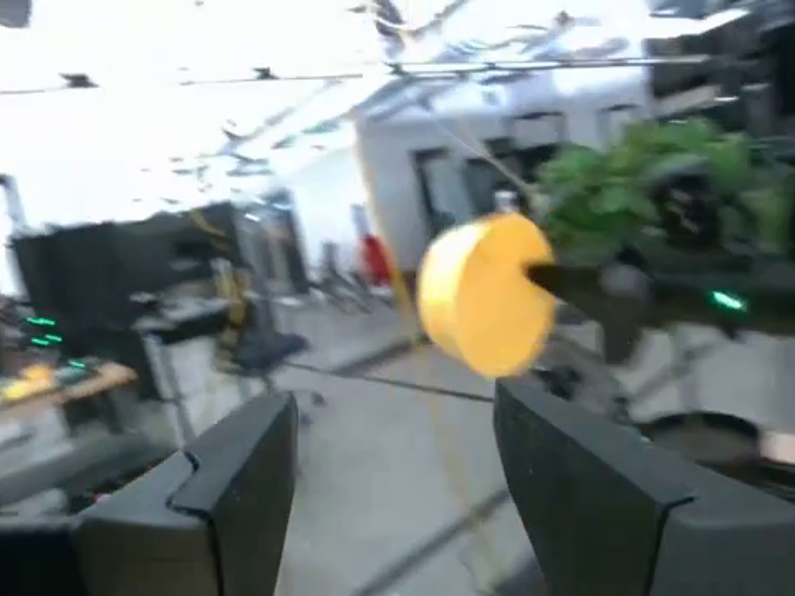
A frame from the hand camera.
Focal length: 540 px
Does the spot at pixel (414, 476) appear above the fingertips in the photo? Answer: no
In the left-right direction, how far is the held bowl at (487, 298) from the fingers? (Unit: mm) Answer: 104 right
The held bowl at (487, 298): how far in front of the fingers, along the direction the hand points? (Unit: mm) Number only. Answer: 301
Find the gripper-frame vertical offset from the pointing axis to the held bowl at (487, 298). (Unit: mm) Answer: 84 down
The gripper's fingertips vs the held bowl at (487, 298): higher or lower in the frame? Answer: lower
